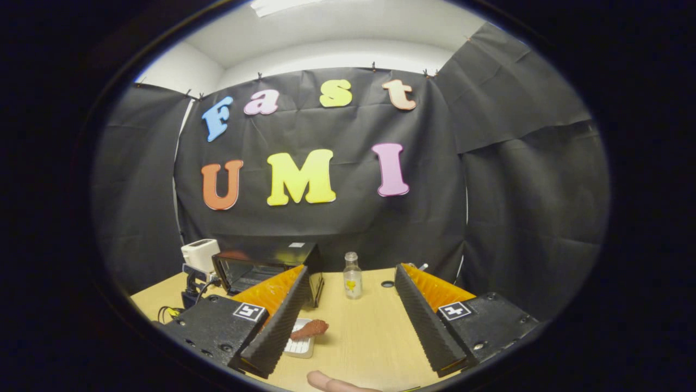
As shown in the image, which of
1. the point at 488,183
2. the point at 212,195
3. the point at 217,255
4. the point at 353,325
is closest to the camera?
the point at 353,325

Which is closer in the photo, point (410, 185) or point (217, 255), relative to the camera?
point (217, 255)

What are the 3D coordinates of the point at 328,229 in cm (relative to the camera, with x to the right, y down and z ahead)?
(-10.3, 16.6, 86.1)

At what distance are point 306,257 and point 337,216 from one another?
392 mm

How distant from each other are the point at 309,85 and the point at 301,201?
85.8cm

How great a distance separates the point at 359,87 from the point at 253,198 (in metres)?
0.993

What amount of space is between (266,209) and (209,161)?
0.552 m

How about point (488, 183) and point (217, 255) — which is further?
point (488, 183)

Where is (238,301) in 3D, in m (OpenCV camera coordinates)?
(-0.062, 0.064, 0.066)

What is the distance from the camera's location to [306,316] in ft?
1.359

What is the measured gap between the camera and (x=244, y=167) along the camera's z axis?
0.840 metres

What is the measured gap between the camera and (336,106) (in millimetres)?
893

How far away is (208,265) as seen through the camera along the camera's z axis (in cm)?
59.5

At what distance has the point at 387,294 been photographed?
53.2 cm

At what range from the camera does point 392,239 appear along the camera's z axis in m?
0.875

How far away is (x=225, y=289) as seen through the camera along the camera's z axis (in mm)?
427

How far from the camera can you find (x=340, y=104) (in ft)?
2.925

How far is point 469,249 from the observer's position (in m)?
0.797

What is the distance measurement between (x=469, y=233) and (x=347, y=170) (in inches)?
31.39

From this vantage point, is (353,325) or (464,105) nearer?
(353,325)

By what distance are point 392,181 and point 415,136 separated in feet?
1.075

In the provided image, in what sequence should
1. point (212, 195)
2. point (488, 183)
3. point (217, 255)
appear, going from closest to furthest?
1. point (217, 255)
2. point (488, 183)
3. point (212, 195)

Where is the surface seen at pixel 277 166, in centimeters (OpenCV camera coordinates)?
(-39.2, -20.8, 87.9)
